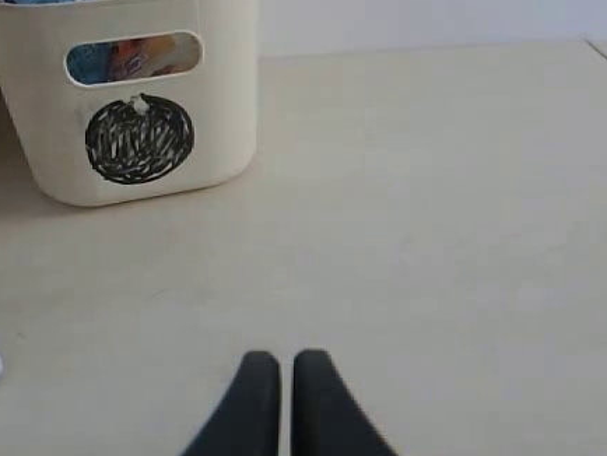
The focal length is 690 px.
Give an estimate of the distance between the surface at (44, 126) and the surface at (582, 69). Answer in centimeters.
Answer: 46.9
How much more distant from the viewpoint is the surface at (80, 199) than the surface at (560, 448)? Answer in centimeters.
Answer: 13.9
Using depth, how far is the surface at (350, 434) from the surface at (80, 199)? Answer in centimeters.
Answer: 39.9
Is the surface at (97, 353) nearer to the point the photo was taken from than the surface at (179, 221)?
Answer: yes
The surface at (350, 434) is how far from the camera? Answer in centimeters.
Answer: 8.9
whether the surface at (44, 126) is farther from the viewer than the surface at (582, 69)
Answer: no
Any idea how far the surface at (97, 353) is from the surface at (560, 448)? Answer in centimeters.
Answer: 23.1
